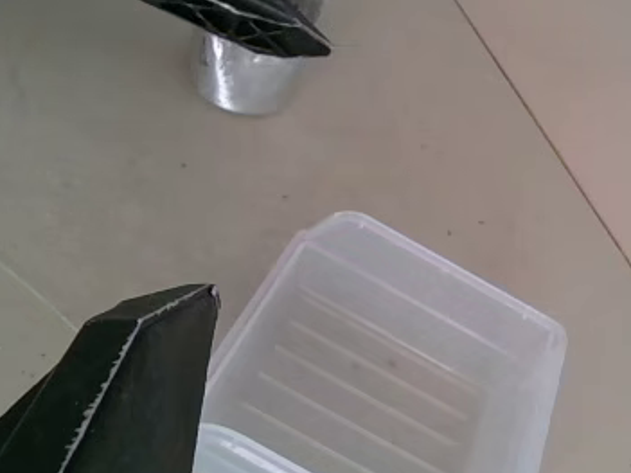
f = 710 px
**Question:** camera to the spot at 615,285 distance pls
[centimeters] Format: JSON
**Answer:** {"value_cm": 35.6}

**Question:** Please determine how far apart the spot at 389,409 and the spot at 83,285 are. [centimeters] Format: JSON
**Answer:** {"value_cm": 12.2}

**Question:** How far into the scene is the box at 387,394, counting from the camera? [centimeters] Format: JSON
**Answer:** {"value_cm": 27.8}

